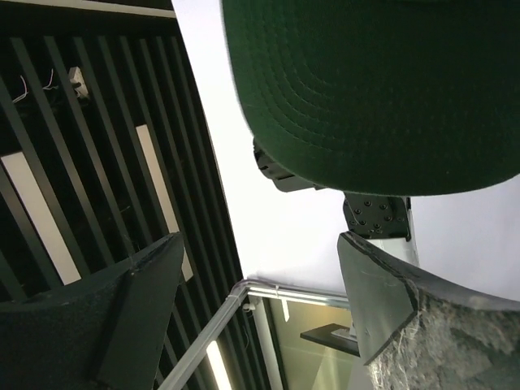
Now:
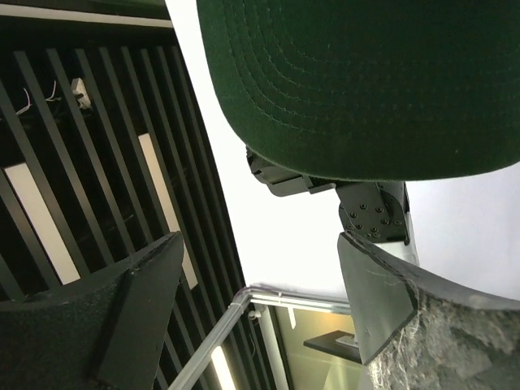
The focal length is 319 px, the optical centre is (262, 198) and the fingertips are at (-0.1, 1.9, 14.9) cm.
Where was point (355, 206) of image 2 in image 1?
[360, 203]
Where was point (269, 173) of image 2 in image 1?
[275, 169]
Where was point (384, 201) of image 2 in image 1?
[388, 199]
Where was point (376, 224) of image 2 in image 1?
[379, 221]
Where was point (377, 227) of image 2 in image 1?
[380, 224]
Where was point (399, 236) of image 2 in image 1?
[401, 232]
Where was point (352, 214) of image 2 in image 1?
[356, 211]
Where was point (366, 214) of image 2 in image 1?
[369, 211]
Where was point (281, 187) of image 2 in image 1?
[287, 182]
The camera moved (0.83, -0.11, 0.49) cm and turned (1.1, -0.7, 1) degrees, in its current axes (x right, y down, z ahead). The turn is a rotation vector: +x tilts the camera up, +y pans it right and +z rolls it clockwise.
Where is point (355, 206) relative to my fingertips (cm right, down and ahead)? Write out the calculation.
In image 1: (360, 203)
Lens distortion: small
Corrected for the turn = (360, 203) rotated by (-1.1, 0.7, -1) degrees = (364, 207)
Disparity in x = 364 - 355 = 9 px, too small to triangulate
Depth by eye ≈ 29.2 cm
Right of the camera = (x - centre x) · depth / focal length = (355 - 262) · 29.2 / 319 = 8.5 cm
Down from the camera = (y - centre y) · depth / focal length = (206 - 198) · 29.2 / 319 = 0.7 cm
From the fingertips = (right, down, depth) - fingertips = (8.5, 0.7, 29.2) - (-0.1, 1.9, 14.9) = (8.6, -1.2, 14.3) cm
Between the fingers? no
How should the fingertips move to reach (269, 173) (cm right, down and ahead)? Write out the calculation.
In image 1: (275, 169)
Lens distortion: small
Corrected for the turn = (275, 169) rotated by (-1.1, 0.7, -1) degrees = (278, 175)
Disparity in x = 278 - 269 = 9 px, too small to triangulate
Depth by eye ≈ 32.1 cm
Right of the camera = (x - centre x) · depth / focal length = (269 - 262) · 32.1 / 319 = 0.7 cm
Down from the camera = (y - centre y) · depth / focal length = (173 - 198) · 32.1 / 319 = -2.5 cm
From the fingertips = (right, down, depth) - fingertips = (0.7, -2.5, 32.1) - (-0.1, 1.9, 14.9) = (0.8, -4.4, 17.2) cm
Between the fingers? no
